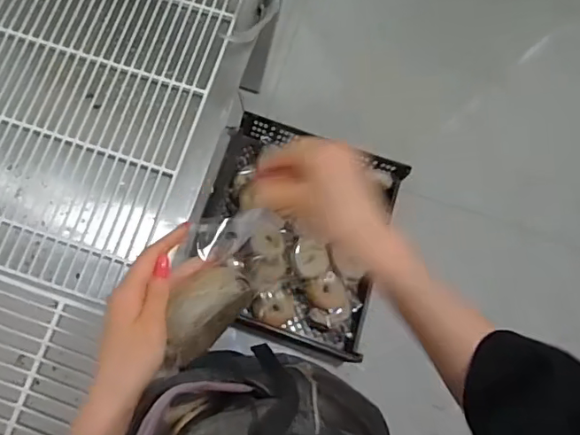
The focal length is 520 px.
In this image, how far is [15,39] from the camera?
2.338 ft

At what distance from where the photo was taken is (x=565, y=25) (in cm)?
215.9

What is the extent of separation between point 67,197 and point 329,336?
906mm

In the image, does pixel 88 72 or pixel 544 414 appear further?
pixel 88 72

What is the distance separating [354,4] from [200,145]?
141.6 centimetres

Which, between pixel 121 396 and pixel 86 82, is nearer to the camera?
pixel 121 396

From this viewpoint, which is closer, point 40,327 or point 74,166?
point 40,327

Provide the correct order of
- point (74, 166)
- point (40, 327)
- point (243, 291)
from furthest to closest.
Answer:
1. point (74, 166)
2. point (40, 327)
3. point (243, 291)

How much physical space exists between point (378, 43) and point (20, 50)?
155.0cm

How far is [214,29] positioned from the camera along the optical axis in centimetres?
77.5

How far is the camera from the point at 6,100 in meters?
0.69

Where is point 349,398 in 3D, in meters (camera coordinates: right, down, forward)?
(0.058, 0.190, 0.580)

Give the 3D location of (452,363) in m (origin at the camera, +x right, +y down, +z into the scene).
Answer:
(0.113, 0.105, 0.408)

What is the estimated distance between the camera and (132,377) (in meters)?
0.35

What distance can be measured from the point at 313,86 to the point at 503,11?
0.89m

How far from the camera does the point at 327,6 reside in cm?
186.5

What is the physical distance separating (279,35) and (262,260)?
764 millimetres

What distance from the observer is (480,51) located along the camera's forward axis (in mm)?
2342

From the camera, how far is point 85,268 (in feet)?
2.15

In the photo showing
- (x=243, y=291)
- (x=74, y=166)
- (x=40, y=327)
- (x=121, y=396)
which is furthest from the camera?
(x=74, y=166)

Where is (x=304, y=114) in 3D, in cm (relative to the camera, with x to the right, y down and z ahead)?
(3.7, -35.5, 182.3)

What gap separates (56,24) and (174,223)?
35.3cm

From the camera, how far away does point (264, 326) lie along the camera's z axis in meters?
1.38
